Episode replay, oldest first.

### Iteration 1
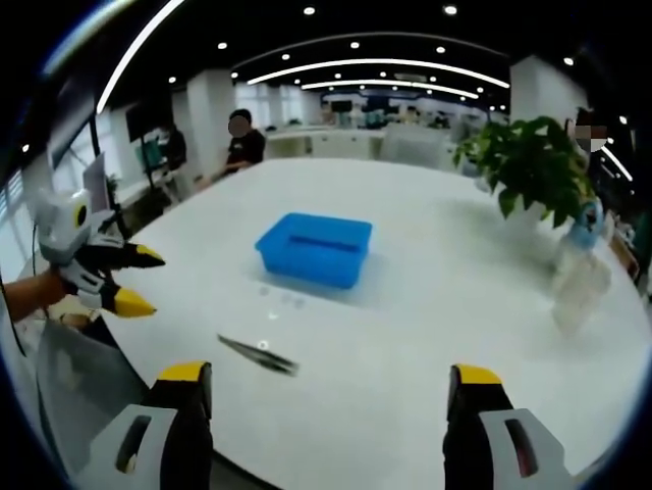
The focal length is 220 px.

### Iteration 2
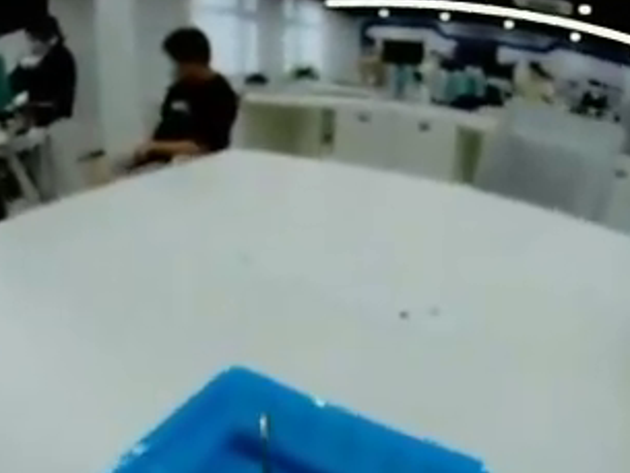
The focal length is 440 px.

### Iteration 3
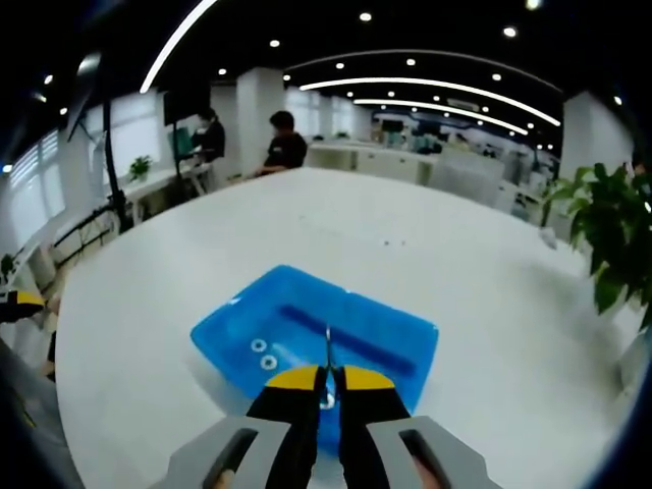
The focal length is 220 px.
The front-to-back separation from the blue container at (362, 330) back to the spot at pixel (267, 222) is 26.6 cm.
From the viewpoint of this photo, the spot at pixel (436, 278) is 30.2 cm away.
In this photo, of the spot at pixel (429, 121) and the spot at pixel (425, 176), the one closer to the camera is the spot at pixel (425, 176).
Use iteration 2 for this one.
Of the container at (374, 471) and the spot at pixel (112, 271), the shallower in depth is the container at (374, 471).
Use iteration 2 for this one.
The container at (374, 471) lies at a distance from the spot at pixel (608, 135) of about 138.5 cm.
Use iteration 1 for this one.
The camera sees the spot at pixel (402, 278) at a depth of 33.9 cm.
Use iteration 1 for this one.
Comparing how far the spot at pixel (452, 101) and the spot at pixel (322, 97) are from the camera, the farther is the spot at pixel (322, 97).
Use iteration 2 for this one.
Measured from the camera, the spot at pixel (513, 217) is 77.8 cm away.
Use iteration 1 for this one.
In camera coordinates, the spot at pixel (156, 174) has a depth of 161.3 cm.
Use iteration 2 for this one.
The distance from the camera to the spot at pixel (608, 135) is 115.6 cm.
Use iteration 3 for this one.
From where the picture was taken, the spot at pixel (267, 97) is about 290.4 cm away.
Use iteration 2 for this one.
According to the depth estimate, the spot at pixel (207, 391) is 24.8 cm from the camera.
